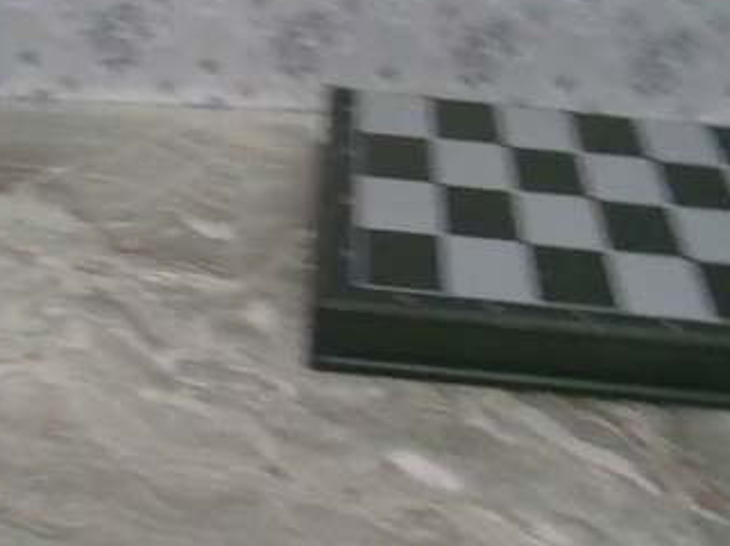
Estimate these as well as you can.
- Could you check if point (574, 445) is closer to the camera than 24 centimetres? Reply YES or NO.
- NO
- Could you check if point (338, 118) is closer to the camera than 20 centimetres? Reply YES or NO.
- NO
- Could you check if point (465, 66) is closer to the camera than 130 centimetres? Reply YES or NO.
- YES
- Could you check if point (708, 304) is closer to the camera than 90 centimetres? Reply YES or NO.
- YES
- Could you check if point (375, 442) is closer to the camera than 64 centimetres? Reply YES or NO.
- YES
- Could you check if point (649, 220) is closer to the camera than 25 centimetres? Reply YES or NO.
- NO
